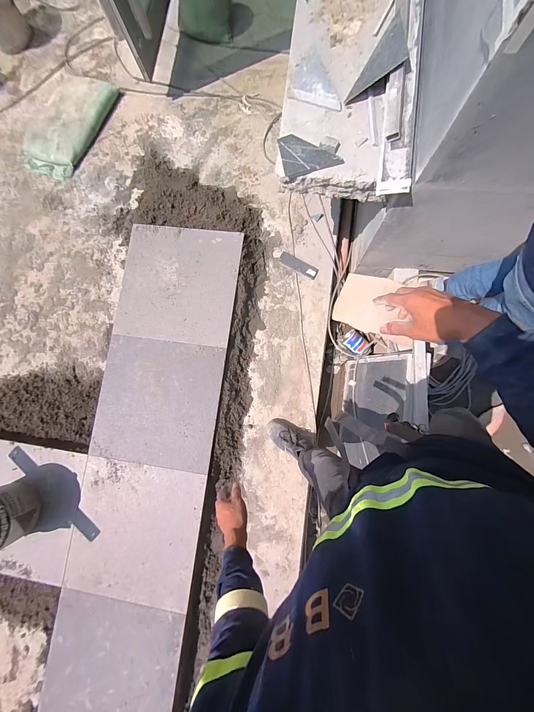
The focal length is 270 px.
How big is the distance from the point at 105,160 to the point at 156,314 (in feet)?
3.82

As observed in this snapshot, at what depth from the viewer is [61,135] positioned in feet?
5.66

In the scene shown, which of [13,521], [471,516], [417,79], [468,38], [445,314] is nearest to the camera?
[471,516]

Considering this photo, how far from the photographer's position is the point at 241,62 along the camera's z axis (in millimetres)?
1843

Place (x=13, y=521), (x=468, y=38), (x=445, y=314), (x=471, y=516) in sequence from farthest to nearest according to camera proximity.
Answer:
(x=13, y=521)
(x=468, y=38)
(x=445, y=314)
(x=471, y=516)

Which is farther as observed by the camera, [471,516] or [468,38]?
[468,38]

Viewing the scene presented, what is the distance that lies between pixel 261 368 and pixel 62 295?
127.0 cm

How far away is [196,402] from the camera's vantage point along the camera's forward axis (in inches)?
52.48

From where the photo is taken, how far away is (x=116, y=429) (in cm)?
134.7

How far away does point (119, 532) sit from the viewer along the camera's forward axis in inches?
51.98

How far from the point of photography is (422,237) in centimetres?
109.7

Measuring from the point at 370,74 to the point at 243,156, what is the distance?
903 millimetres

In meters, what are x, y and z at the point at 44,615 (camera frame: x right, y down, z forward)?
(-1.160, 1.351, 1.413)

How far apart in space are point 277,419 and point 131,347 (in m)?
0.83

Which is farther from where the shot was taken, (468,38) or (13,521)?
(13,521)

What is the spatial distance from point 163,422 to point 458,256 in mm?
1543

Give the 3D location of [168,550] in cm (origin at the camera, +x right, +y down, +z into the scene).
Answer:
(-46.7, 91.6, 128.1)

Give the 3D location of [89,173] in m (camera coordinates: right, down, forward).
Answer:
(-1.126, -1.163, 1.728)

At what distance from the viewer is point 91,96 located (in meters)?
1.75

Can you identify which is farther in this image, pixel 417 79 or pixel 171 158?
pixel 171 158

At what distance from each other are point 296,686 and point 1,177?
9.257ft

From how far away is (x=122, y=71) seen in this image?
5.971 ft

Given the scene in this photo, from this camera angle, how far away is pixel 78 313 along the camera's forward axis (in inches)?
62.38
